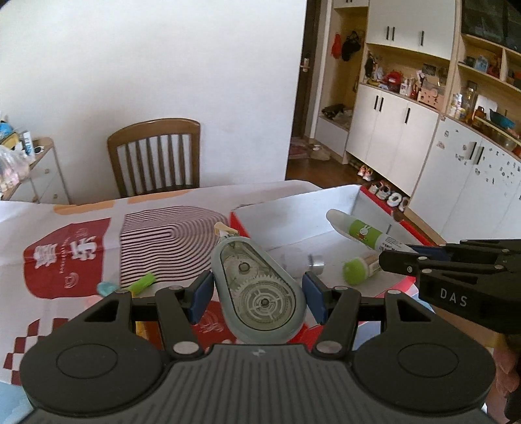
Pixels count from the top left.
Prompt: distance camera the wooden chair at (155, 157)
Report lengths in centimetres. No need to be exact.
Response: 112

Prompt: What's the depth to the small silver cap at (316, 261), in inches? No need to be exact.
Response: 15

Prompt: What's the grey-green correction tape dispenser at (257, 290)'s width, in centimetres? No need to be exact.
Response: 5

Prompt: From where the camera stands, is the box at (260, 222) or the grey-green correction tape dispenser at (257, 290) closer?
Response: grey-green correction tape dispenser

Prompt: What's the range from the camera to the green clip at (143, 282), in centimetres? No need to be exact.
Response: 35

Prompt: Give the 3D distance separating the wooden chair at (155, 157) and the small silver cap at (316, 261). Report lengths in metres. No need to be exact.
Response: 1.03

